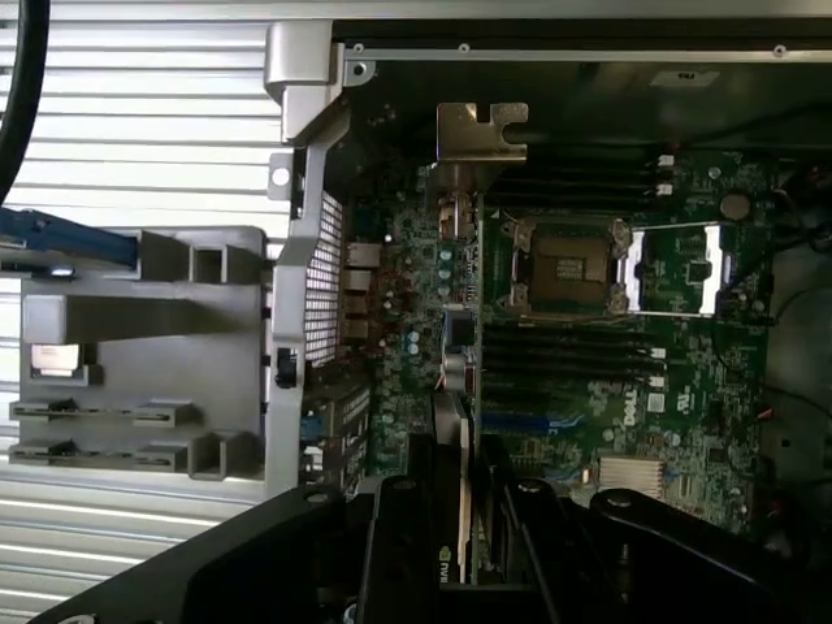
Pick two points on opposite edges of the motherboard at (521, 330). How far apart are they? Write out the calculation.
Physical size: about 28.6 cm
Opposite edges: (369, 323), (766, 343)
Size in pixels = sqrt((766 - 369)^2 + (343 - 323)^2) = 398 px
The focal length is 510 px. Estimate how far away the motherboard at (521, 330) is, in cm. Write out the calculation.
Distance = focal length * physical size / size in pixels = 510 * 28.6 / 398 = 36.6 cm
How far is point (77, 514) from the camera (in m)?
0.446
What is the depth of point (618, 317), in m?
0.370
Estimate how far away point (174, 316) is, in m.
0.407
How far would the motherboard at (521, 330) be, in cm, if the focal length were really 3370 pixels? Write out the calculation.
Distance = focal length * physical size / size in pixels = 3370 * 28.6 / 398 = 242.2 cm
